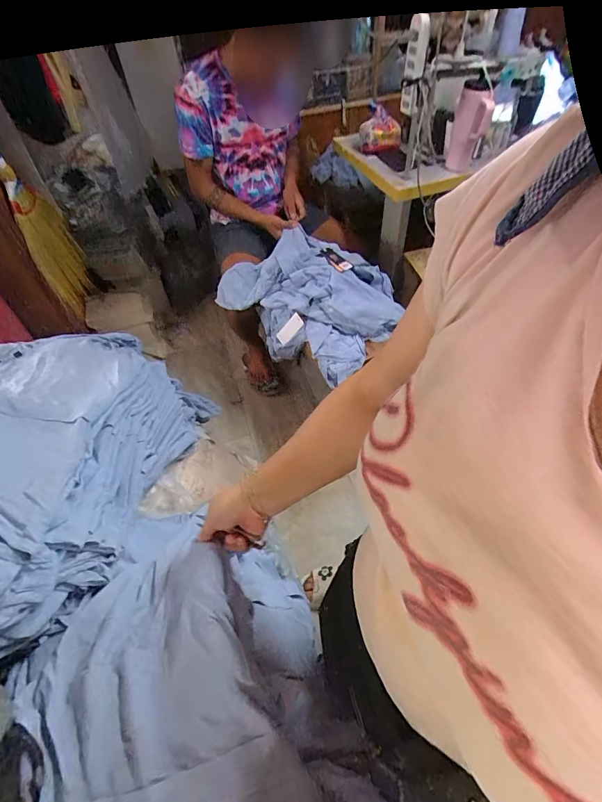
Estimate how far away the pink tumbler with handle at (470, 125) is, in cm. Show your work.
Endpoints: (482, 80), (459, 172)
Physical size ≈ 28.5 cm
Size in the image = √((482 − 459)² + (172 − 80)²) = 95 px
Focal length ≈ 390 px
Depth = focal length × physical size ÷ size in the image = 390 × 28.5 ÷ 95 = 117.0 cm
